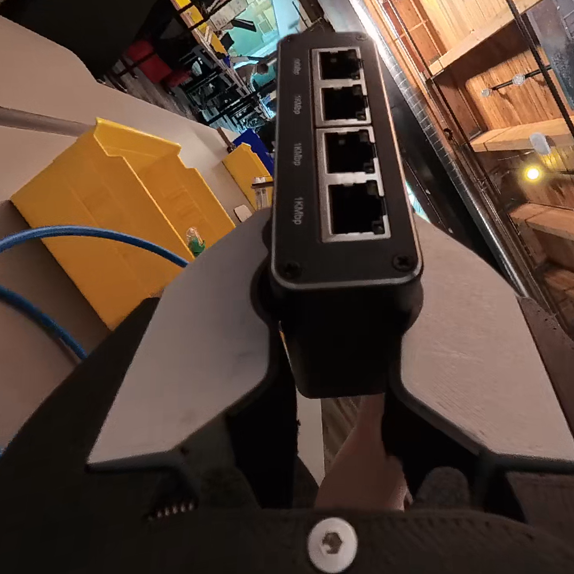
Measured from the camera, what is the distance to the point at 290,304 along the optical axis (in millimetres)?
84

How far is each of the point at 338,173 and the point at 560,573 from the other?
75 millimetres

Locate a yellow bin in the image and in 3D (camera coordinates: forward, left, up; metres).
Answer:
(121, 205), at (0.369, 0.132, 0.069)

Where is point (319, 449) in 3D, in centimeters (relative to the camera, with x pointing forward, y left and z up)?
(71.2, -5.7, -25.5)

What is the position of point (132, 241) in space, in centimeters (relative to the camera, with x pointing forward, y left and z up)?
(34.5, 11.5, 3.7)

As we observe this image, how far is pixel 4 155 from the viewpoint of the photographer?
0.414 meters

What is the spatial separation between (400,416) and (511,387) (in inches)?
0.77

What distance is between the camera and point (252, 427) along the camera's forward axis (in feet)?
0.241

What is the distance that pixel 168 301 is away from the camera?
97mm

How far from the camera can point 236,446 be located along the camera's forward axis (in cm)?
7.3

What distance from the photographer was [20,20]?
0.776 meters

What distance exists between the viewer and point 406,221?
0.275ft

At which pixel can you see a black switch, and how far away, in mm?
[346,166], 101 mm

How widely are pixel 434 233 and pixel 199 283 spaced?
6.0 centimetres

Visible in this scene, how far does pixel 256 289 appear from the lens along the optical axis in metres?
0.098
